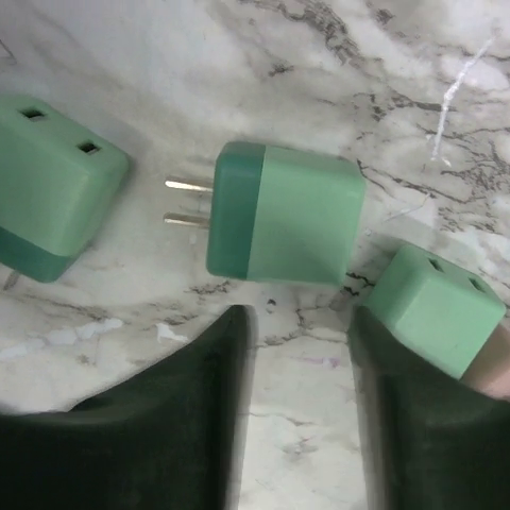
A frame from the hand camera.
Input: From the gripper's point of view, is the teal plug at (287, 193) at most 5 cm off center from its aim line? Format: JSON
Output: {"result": true}
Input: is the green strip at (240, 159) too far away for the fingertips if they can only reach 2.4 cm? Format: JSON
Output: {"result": true}
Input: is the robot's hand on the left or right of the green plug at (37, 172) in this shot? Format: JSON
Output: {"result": "right"}
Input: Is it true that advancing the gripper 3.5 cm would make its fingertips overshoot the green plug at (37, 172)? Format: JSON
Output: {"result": true}
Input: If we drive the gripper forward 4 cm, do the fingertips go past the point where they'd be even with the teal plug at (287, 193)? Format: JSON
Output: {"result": true}
